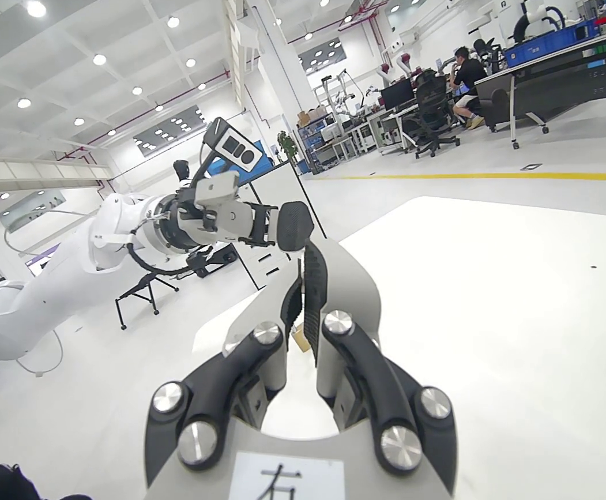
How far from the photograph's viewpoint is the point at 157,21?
4354 millimetres

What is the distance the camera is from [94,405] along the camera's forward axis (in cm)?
205.5

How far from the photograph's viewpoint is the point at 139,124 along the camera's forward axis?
6.200 metres

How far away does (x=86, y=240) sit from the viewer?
356 mm

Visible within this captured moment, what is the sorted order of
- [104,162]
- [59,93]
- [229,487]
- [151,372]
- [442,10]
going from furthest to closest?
[104,162] → [442,10] → [59,93] → [151,372] → [229,487]

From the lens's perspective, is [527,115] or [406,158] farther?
[406,158]

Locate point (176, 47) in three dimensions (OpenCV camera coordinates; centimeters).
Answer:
(-241.0, -392.3, 512.3)

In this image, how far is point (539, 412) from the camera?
8.23 inches

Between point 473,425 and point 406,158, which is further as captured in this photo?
point 406,158

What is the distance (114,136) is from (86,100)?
112.2cm

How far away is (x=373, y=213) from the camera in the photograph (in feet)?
9.580

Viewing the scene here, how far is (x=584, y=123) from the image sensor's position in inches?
102.77

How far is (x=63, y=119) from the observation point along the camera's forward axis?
16.946ft

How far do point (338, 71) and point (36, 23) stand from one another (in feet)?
18.059

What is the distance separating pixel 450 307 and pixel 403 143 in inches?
202.42

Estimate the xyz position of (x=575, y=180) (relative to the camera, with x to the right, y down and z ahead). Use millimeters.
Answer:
(1806, -463, 1836)

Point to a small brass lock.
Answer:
[301, 339]

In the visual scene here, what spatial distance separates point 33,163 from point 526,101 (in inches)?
327.02
